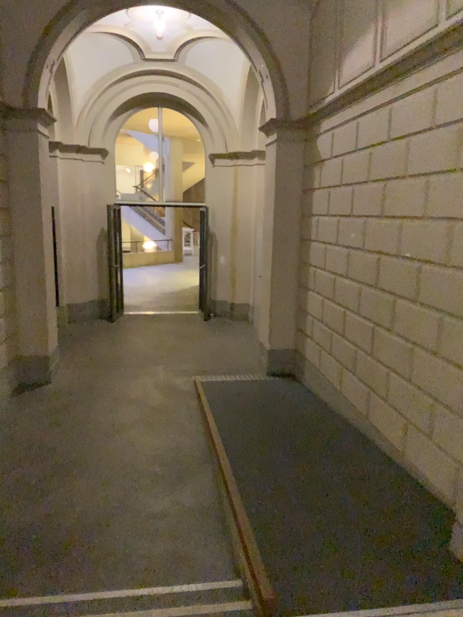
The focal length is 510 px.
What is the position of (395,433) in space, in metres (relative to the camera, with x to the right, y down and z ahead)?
(1.21, 0.97, 3.77)

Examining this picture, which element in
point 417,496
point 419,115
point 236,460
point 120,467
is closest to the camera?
point 417,496

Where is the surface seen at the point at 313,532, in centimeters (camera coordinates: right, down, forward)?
(45, 124, 276)

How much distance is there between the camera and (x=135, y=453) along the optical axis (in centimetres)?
436

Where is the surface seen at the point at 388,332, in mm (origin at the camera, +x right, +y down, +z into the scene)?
(1201, 235, 3916)

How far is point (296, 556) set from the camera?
2543mm

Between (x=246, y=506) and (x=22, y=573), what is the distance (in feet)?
4.31

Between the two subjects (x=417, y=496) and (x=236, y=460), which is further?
(x=236, y=460)

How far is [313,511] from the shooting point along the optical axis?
3000 millimetres

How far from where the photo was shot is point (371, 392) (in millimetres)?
4211

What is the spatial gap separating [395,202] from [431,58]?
0.97 m

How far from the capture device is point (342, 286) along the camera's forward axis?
484 cm

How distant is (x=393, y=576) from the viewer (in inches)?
94.1

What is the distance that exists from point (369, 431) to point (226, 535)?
161cm

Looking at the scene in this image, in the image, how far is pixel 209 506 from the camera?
3.62m

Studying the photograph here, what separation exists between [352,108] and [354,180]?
0.65 m

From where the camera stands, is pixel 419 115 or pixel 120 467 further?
pixel 120 467

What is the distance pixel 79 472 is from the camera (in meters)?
4.01

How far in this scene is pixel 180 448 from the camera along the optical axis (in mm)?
4461

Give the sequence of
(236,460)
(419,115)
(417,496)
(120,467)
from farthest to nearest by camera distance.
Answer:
(120,467) → (236,460) → (419,115) → (417,496)

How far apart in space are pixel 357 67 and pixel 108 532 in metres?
4.21

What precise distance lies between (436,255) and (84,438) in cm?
329
